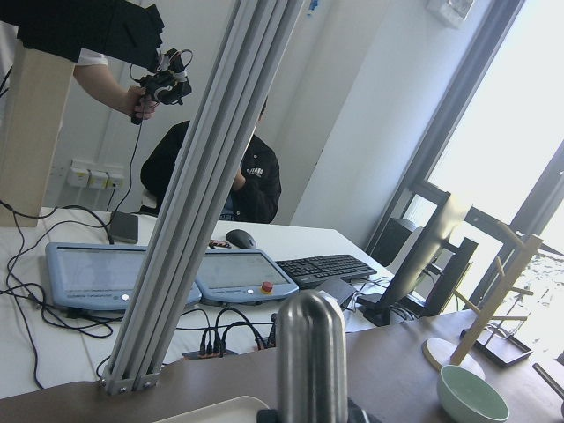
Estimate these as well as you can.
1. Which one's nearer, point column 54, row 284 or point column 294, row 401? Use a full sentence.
Between point column 54, row 284 and point column 294, row 401, the one closer to the camera is point column 294, row 401.
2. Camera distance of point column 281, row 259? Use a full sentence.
Along the camera's viewing axis, point column 281, row 259 is 52.5 in out.
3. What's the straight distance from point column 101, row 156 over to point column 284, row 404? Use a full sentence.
The real-world distance between point column 101, row 156 and point column 284, row 404 is approximately 92.6 in.
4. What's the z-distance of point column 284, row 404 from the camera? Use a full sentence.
In camera coordinates, point column 284, row 404 has a depth of 4.8 in.
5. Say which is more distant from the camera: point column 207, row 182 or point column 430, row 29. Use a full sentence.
Of point column 207, row 182 and point column 430, row 29, the one farther from the camera is point column 430, row 29.
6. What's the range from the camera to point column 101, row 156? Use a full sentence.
Along the camera's viewing axis, point column 101, row 156 is 87.7 in out.
